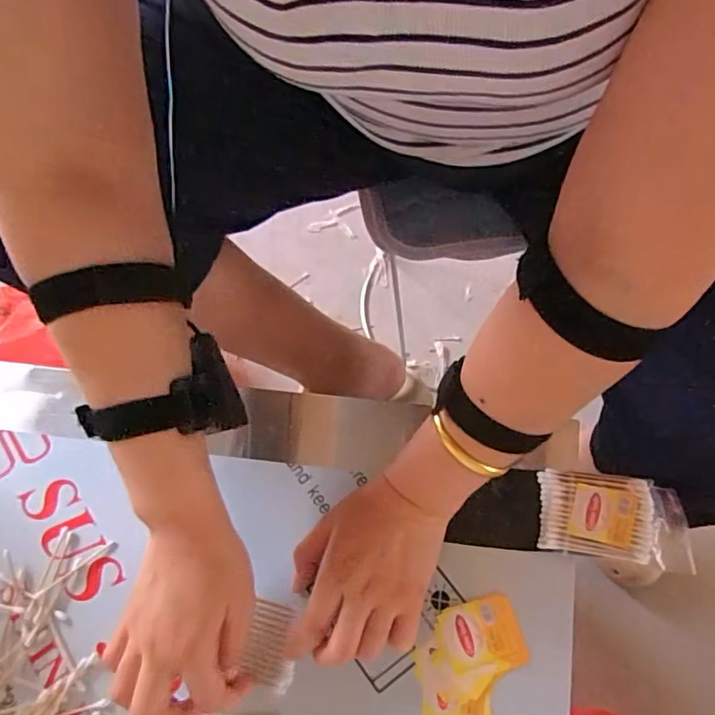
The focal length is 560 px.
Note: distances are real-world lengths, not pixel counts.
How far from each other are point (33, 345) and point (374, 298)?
0.541 m

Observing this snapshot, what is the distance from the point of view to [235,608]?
34.7 cm

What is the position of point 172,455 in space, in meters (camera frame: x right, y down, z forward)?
(-0.113, 0.062, 0.340)

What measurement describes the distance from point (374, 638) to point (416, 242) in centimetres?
36.6

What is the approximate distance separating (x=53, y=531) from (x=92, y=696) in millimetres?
133

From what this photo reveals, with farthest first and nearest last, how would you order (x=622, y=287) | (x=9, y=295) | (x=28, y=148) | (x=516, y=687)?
(x=9, y=295) → (x=516, y=687) → (x=28, y=148) → (x=622, y=287)

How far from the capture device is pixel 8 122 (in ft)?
0.899

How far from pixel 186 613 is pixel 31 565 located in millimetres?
183

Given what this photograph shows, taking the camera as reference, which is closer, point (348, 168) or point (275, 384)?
point (348, 168)

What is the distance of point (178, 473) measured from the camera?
342mm

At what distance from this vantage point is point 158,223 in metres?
0.352

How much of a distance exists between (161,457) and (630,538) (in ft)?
1.058

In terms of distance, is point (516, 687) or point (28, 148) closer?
point (28, 148)

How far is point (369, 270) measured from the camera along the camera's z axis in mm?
1058

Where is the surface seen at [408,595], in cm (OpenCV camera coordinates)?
(3.6, 16.7, 36.7)

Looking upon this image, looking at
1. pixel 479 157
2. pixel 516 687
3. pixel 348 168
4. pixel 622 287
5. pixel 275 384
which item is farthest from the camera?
pixel 275 384

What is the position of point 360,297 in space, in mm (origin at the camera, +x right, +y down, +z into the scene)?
(8, -102, 1039)

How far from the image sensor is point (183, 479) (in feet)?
1.126

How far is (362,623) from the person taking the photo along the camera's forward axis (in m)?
0.350

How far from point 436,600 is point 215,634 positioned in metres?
0.158

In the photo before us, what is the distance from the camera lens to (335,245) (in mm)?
1092

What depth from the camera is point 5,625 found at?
0.416 meters

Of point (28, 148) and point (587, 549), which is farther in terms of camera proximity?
point (587, 549)
